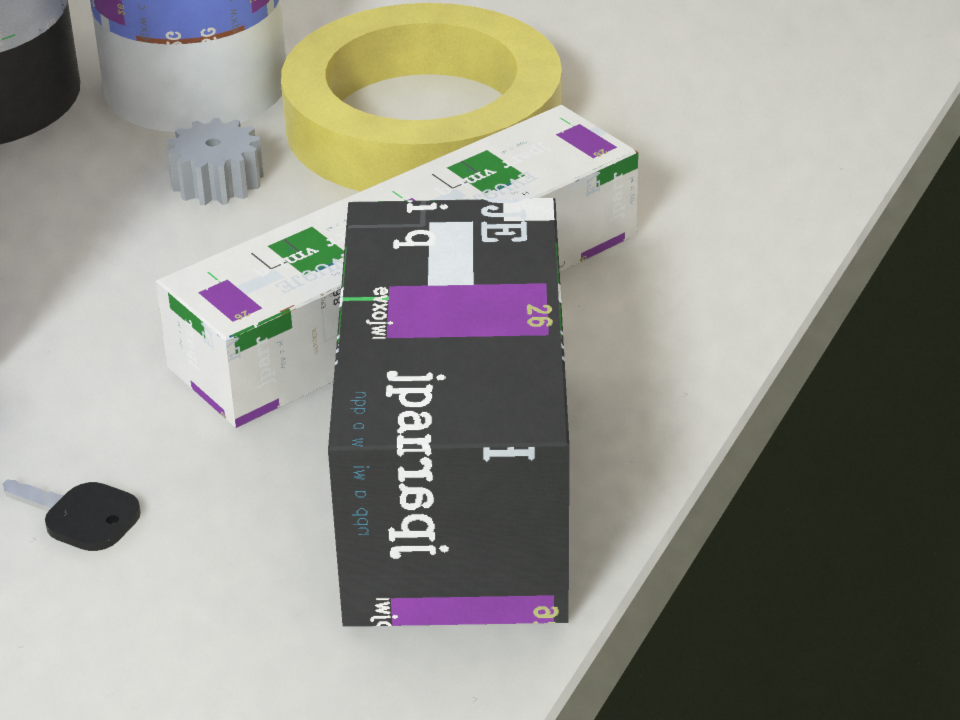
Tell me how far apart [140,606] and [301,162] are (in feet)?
0.818

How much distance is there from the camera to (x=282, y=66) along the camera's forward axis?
87.8cm

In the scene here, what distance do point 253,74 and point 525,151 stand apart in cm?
14.2

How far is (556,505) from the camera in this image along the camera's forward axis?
1.993ft

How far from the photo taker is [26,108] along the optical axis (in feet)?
2.805

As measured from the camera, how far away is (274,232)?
736 mm

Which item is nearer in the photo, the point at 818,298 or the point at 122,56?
the point at 818,298

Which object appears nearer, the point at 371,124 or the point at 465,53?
the point at 371,124

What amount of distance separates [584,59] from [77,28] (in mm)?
221

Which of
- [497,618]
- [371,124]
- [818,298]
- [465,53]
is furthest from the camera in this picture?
[465,53]

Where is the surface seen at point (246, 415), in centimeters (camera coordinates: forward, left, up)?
(71.1, 7.7, -1.8)

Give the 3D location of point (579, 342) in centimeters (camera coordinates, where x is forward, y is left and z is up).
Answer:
(74.6, -3.5, 0.6)

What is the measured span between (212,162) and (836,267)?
0.774ft

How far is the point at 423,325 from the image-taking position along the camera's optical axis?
0.638 metres

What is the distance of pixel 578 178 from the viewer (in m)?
0.760

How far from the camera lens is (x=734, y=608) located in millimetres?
1477

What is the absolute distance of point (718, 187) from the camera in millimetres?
821
